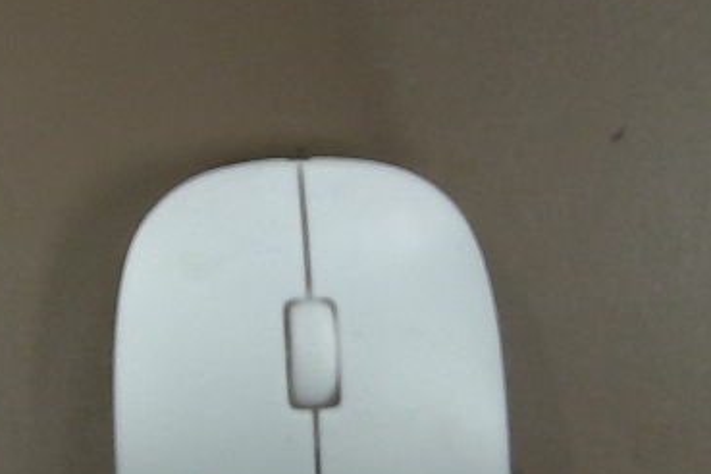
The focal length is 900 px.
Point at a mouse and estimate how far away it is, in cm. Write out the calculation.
Location: (313, 473)
Opposite edges: (116, 435), (507, 435)
Size in the image = 507 - 116 = 391 px
Actual size ≈ 6.0 cm
Distance from the camera = focal length · actual size / size in the image = 900 · 6.0 / 391 = 13.8 cm
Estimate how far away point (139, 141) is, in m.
0.144
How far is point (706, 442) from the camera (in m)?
0.160
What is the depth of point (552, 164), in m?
0.149
